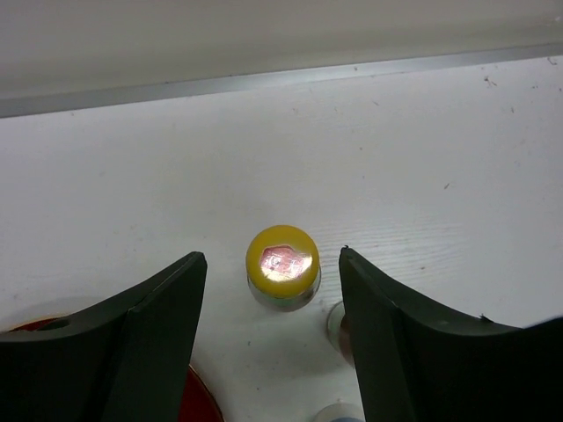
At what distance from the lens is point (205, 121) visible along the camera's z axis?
0.38 meters

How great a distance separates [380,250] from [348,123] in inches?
5.58

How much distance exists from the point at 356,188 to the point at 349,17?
0.17 m

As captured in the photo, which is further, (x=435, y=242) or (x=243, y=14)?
(x=435, y=242)

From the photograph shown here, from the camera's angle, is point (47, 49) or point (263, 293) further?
point (47, 49)

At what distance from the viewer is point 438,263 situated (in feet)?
1.12

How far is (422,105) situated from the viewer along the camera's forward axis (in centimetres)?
38.4

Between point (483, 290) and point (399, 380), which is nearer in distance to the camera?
point (399, 380)

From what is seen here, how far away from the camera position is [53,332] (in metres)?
0.06

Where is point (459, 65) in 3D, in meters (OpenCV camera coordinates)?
(0.205, -0.173, 0.397)

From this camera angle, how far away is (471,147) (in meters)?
0.37

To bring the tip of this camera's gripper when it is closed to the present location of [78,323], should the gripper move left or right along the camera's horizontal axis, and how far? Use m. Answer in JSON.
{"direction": "left", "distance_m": 0.039}

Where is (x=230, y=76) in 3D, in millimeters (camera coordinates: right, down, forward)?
(-60, -157, 395)

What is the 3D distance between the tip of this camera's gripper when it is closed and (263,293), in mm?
18

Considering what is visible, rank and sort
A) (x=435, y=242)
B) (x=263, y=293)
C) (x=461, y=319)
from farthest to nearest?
1. (x=435, y=242)
2. (x=263, y=293)
3. (x=461, y=319)

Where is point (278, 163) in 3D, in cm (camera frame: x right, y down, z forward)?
(-0.5, -5.3, 36.8)

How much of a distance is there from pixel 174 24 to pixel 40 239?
25.3 centimetres

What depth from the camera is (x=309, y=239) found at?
159mm

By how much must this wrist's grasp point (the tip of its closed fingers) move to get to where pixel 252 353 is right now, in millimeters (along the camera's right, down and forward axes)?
(-23, 111, 173)

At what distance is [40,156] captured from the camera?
37.2 centimetres

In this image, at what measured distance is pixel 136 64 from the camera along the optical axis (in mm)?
379

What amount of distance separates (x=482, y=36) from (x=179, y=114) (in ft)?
1.14

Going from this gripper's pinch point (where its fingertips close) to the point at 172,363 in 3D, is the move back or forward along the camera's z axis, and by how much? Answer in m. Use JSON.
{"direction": "back", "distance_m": 0.044}

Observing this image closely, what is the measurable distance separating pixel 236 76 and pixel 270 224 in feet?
0.58

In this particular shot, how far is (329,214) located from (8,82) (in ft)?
1.26

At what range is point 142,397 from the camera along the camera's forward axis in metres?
0.08

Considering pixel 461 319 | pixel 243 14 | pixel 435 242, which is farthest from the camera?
pixel 435 242
